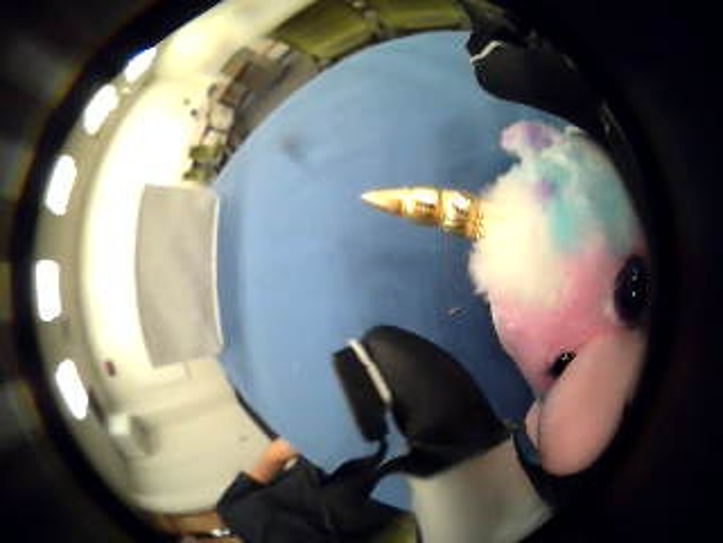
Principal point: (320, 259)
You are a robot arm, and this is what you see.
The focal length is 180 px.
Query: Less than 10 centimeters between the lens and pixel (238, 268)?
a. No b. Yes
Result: a
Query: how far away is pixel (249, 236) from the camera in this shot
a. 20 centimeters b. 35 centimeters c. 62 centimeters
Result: a
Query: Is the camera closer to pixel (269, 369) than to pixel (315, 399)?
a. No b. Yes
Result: a
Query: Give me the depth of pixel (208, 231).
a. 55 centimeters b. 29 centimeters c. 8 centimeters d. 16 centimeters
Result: b
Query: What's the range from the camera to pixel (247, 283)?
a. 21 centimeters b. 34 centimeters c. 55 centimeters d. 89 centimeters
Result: a
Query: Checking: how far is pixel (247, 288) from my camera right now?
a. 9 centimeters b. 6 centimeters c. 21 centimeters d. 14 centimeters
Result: c
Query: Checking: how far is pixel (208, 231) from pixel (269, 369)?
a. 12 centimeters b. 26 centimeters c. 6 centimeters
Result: b
